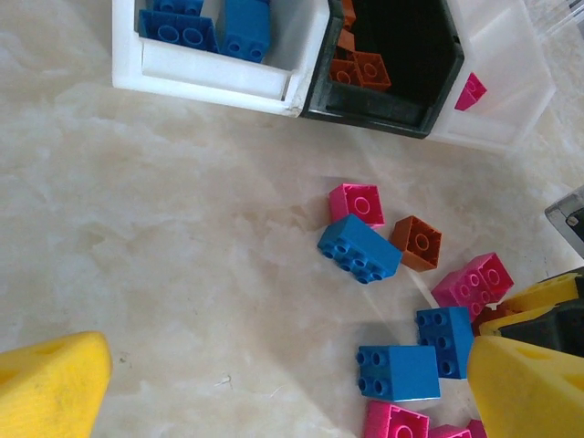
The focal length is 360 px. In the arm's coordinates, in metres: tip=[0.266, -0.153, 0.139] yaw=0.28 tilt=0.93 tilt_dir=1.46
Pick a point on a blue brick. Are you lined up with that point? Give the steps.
Blue brick: pixel (361, 253)
Where the gripper would land, going straight down: (186, 357)
Gap right in the image ~ 0.100 m
Gap up in the image ~ 0.066 m
Image right, in the arm's axes = (cos(yaw), sin(yaw)) = (cos(0.28), sin(0.28)) = (0.961, 0.276)
Image up, in the arm's axes = (-sin(yaw), cos(yaw)) = (-0.276, 0.961)
Move = gap right * image right + gap up * image up = 0.100 * (0.961, 0.276) + 0.066 * (-0.276, 0.961) = (0.078, 0.091) m
New position = tip + move = (0.266, -0.153) + (0.078, 0.091) = (0.344, -0.062) m
Distance to move = sqrt(0.078**2 + 0.091**2) = 0.120 m
Lined up (within 0.02 m)? 0.120 >= 0.02, so no
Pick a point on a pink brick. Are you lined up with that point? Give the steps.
Pink brick: pixel (359, 200)
Where the gripper would land, going straight down: (186, 357)
Gap right in the image ~ 0.108 m
Gap up in the image ~ 0.109 m
Image right, in the arm's axes = (cos(yaw), sin(yaw)) = (cos(0.28), sin(0.28)) = (0.961, 0.276)
Image up, in the arm's axes = (-sin(yaw), cos(yaw)) = (-0.276, 0.961)
Move = gap right * image right + gap up * image up = 0.108 * (0.961, 0.276) + 0.109 * (-0.276, 0.961) = (0.074, 0.135) m
New position = tip + move = (0.266, -0.153) + (0.074, 0.135) = (0.340, -0.018) m
Distance to move = sqrt(0.074**2 + 0.135**2) = 0.154 m
Lined up (within 0.02 m)? 0.154 >= 0.02, so no
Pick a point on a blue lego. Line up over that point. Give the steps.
Blue lego: pixel (444, 328)
Where the gripper would land, going straight down: (186, 357)
Gap right in the image ~ 0.171 m
Gap up in the image ~ 0.020 m
Image right, in the arm's axes = (cos(yaw), sin(yaw)) = (cos(0.28), sin(0.28)) = (0.961, 0.276)
Image up, in the arm's axes = (-sin(yaw), cos(yaw)) = (-0.276, 0.961)
Move = gap right * image right + gap up * image up = 0.171 * (0.961, 0.276) + 0.020 * (-0.276, 0.961) = (0.159, 0.066) m
New position = tip + move = (0.266, -0.153) + (0.159, 0.066) = (0.425, -0.087) m
Distance to move = sqrt(0.159**2 + 0.066**2) = 0.172 m
Lined up to begin with (within 0.02 m)? 0.172 >= 0.02, so no
